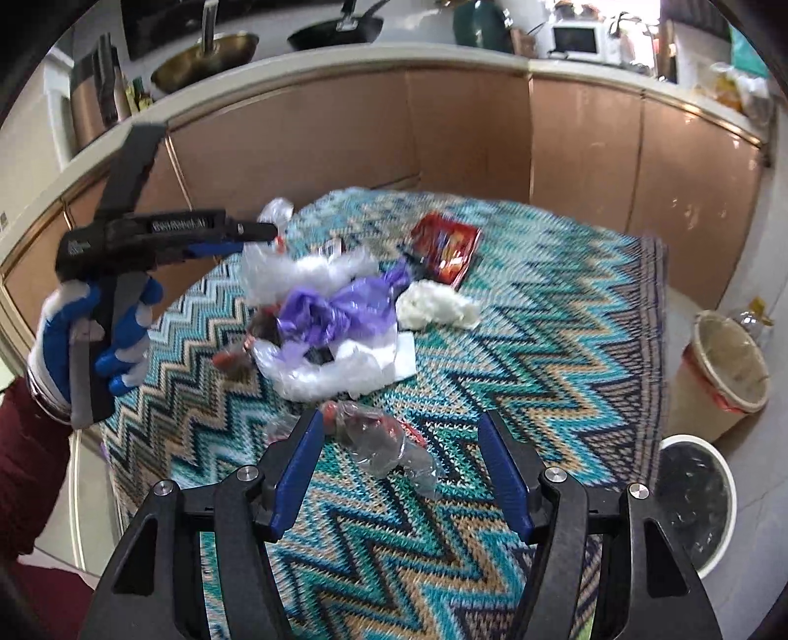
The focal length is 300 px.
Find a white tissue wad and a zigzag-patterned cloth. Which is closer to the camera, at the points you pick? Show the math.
White tissue wad: at (434, 305), depth ≈ 25.3 cm
Zigzag-patterned cloth: at (542, 345), depth ≈ 23.0 cm
Compare the depths: 23.0 < 25.3
Closer to the camera: zigzag-patterned cloth
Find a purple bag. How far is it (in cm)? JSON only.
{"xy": [335, 310], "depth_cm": 22.9}
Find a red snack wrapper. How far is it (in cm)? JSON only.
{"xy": [446, 244], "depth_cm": 30.5}
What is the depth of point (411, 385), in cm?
22.3
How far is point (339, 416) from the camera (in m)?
0.19
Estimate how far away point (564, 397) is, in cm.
19.2
